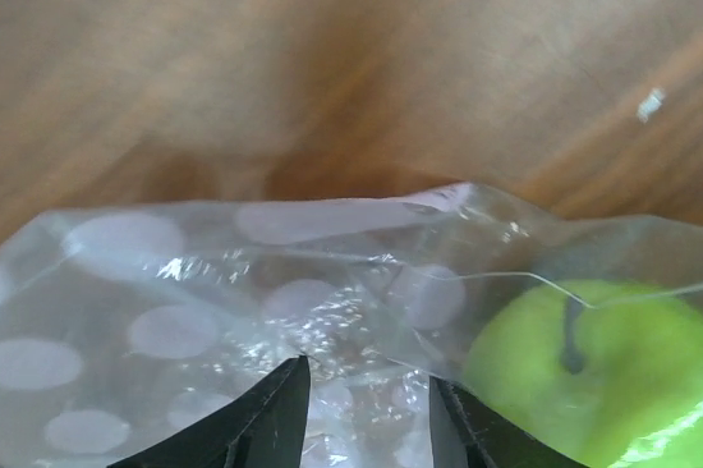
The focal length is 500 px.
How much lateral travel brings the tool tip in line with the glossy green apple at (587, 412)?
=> right: 7.3 cm
